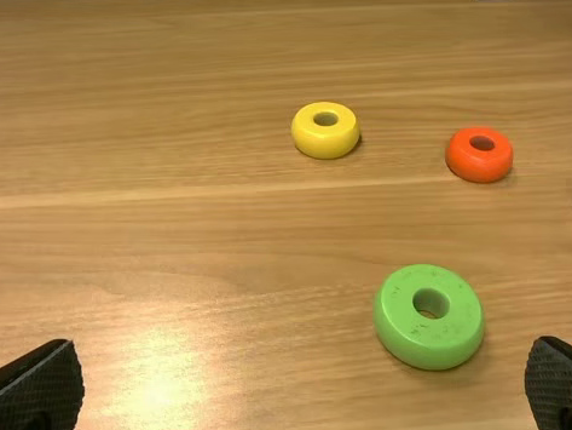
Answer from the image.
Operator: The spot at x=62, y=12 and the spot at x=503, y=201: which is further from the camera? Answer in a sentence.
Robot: The farther one is the spot at x=62, y=12.
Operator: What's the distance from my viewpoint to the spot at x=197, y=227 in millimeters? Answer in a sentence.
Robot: The depth is 289 mm.
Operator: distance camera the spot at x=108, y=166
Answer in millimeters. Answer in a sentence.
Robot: Its depth is about 331 mm.
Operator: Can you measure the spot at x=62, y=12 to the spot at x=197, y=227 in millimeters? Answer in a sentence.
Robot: They're about 378 mm apart.
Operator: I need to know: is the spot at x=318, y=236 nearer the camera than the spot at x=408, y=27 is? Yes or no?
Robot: yes
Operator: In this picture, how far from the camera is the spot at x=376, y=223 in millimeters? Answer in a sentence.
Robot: The camera is 288 mm from the spot at x=376, y=223.
